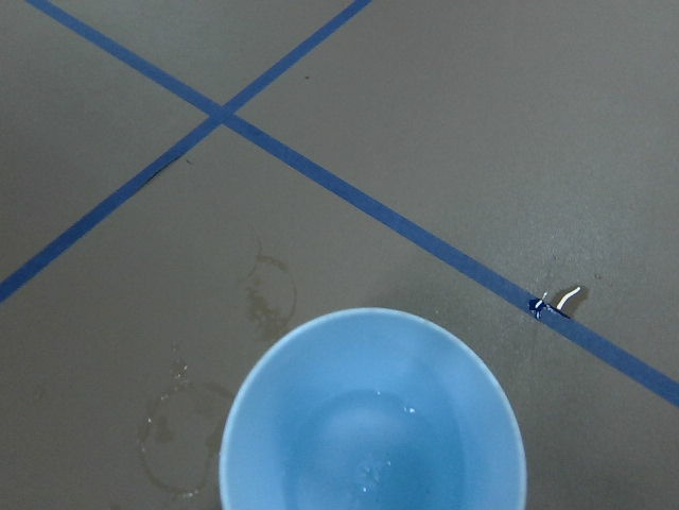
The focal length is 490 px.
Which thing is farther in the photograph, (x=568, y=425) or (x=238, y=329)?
(x=238, y=329)

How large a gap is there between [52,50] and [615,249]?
36.5 centimetres

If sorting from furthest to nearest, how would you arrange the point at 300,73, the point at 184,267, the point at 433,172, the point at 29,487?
the point at 300,73, the point at 433,172, the point at 184,267, the point at 29,487

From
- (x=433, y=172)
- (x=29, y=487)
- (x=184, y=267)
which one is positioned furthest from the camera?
(x=433, y=172)

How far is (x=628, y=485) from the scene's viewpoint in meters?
0.189

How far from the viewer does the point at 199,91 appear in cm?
30.2

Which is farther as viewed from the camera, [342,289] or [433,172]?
[433,172]

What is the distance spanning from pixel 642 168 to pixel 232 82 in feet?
0.792

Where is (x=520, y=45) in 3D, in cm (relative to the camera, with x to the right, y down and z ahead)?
(11.6, -13.4, 31.4)

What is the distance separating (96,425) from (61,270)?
8.2cm

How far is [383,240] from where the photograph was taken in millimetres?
245

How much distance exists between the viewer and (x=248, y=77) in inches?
12.08

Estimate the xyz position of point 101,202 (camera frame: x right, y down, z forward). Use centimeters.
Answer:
(-12.8, -2.7, 26.3)

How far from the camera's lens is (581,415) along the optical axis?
20.1 cm

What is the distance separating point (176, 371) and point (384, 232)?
118 millimetres

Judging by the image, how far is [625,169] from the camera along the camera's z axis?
0.865ft

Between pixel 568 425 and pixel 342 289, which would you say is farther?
pixel 342 289

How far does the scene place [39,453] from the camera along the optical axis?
0.201 metres

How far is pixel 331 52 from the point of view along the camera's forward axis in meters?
0.316

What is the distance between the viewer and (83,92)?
304 mm

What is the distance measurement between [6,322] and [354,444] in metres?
0.171

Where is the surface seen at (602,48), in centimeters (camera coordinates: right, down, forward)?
(16.7, -13.0, 31.0)

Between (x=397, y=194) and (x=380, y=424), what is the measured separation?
0.382ft
